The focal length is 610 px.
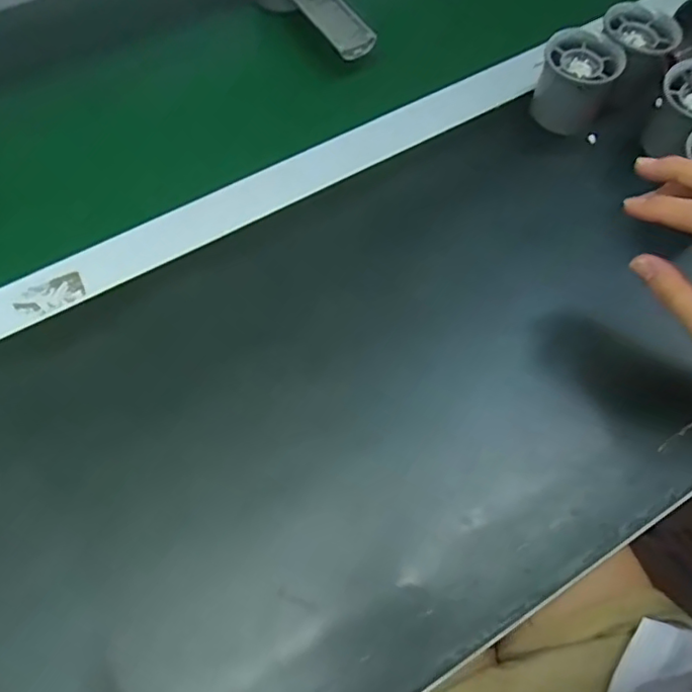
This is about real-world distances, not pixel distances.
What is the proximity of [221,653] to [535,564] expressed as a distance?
17.0 centimetres

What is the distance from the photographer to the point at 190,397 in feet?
1.327

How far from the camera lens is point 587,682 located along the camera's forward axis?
1.401 ft

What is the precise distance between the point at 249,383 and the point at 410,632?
18.8cm

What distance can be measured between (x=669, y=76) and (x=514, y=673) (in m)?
0.431

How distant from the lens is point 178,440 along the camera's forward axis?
0.387 m

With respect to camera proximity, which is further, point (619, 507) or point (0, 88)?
point (0, 88)

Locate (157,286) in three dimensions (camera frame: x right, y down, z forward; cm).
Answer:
(-12.8, -4.0, 41.4)

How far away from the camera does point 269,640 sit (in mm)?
309

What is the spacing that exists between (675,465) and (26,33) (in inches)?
28.61

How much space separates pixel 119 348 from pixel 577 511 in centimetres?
29.9

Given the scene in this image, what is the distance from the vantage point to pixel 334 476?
0.380 meters

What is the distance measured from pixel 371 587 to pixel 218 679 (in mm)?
88

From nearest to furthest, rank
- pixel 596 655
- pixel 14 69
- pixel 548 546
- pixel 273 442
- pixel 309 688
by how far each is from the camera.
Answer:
1. pixel 309 688
2. pixel 548 546
3. pixel 273 442
4. pixel 596 655
5. pixel 14 69

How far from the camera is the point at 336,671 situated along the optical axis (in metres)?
0.304

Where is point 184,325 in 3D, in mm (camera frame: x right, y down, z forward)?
(-110, -14, 416)

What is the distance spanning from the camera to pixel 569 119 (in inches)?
17.84

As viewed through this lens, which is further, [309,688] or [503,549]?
[503,549]

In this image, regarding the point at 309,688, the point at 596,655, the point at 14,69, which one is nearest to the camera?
the point at 309,688

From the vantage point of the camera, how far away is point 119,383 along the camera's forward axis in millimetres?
397

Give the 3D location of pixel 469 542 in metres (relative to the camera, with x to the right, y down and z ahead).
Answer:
(0.069, 0.110, 0.338)

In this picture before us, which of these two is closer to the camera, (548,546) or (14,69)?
(548,546)

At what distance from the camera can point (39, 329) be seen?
0.392 metres
